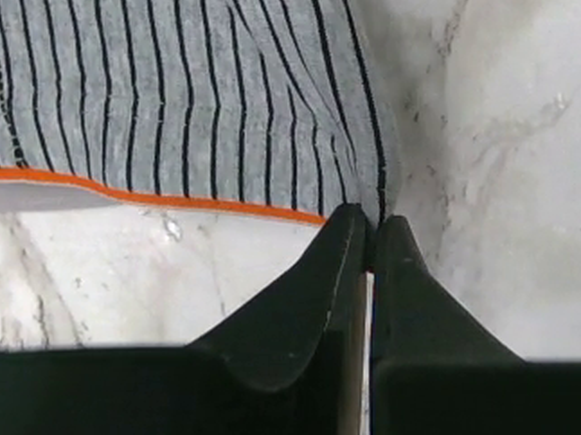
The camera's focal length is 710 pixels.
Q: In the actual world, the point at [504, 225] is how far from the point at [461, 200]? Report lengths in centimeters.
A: 1.3 cm
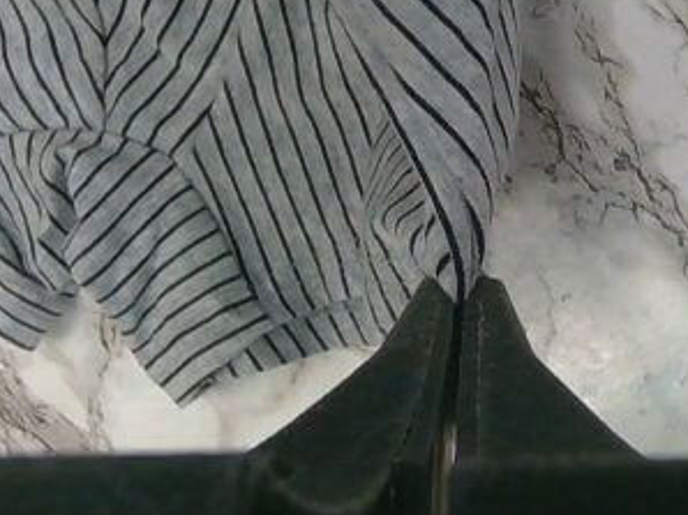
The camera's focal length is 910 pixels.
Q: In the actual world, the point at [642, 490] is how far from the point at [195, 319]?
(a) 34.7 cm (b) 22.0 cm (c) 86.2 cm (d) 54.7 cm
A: (b) 22.0 cm
